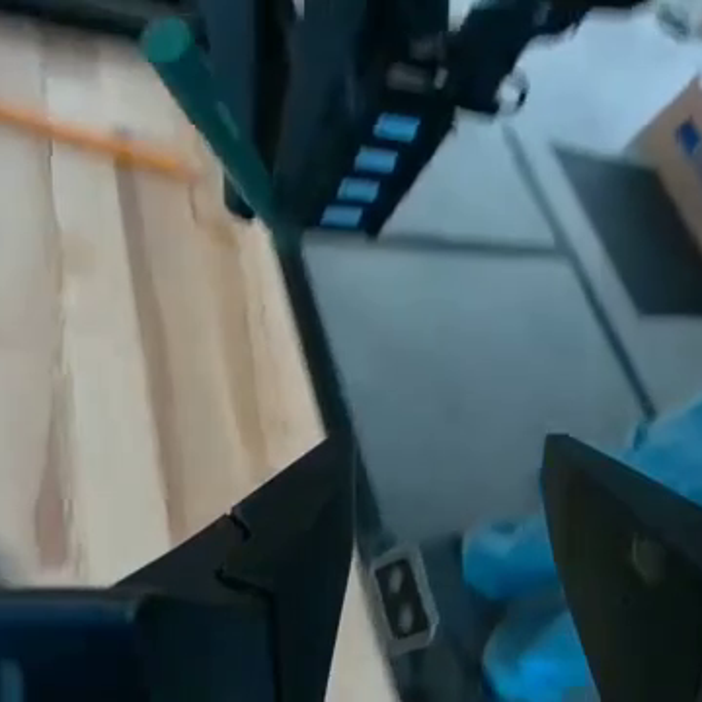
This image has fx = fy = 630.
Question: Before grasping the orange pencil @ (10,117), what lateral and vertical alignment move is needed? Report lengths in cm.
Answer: 25.3 left / 6.3 up

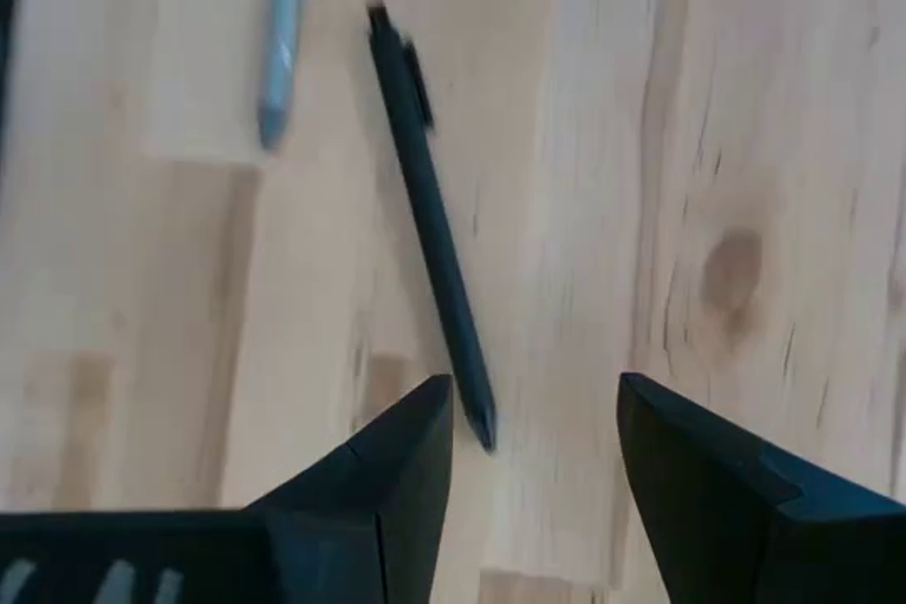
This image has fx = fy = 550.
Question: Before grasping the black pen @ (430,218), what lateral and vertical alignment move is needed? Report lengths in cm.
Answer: 2.9 left / 2.1 up

